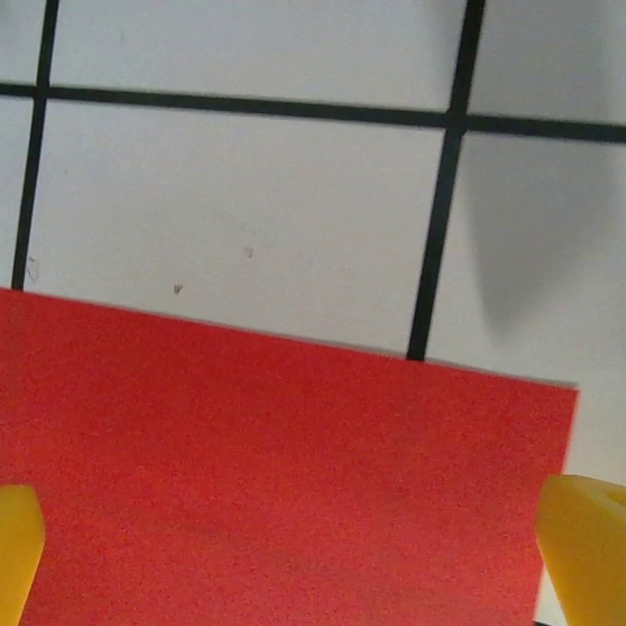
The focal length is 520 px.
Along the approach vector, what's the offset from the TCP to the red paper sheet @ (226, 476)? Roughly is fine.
approximately 2 cm
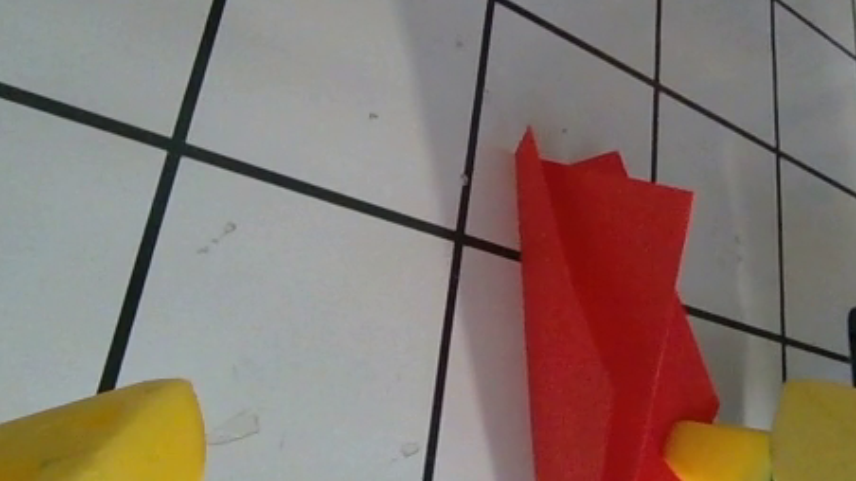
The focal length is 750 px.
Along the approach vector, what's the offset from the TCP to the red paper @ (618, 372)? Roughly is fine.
approximately 12 cm
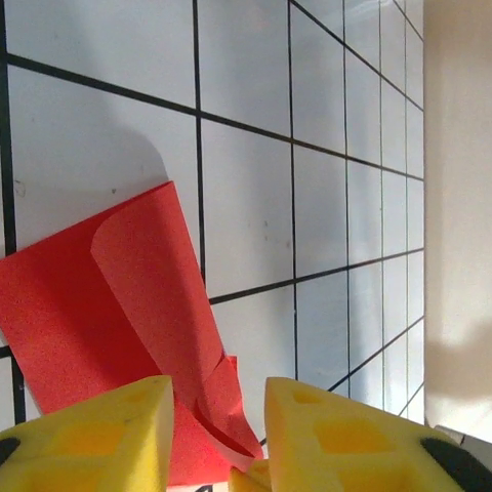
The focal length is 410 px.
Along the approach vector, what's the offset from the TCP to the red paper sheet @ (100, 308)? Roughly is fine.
approximately 7 cm
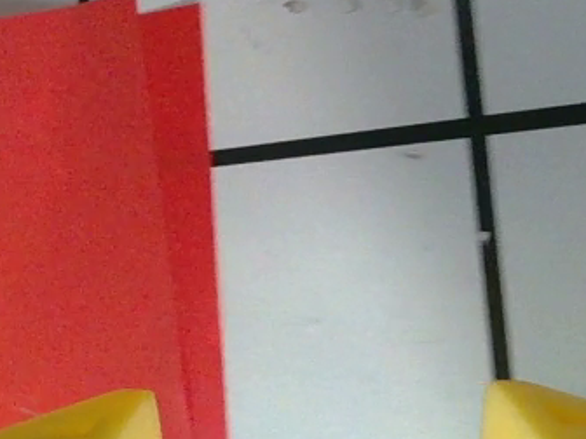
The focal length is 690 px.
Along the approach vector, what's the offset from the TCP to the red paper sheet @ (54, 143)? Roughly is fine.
approximately 10 cm
